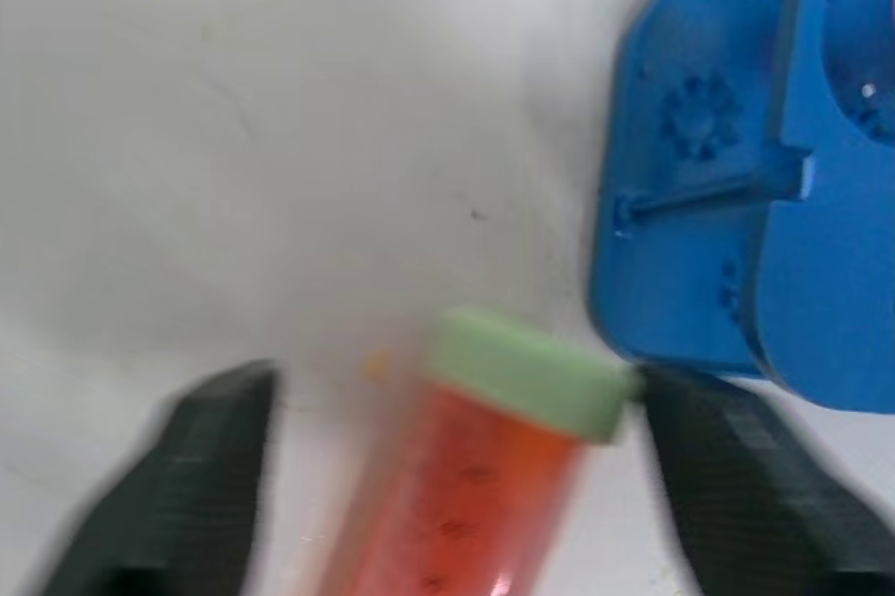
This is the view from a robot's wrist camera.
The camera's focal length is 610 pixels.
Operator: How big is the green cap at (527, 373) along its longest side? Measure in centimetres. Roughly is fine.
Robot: 4 cm
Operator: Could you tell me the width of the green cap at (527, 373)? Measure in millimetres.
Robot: 15 mm
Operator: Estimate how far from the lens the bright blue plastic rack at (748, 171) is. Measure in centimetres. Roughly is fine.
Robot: 9 cm
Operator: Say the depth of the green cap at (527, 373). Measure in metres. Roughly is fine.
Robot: 0.10 m
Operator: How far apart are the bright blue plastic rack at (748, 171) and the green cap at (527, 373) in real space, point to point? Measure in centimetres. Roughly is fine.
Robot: 4 cm
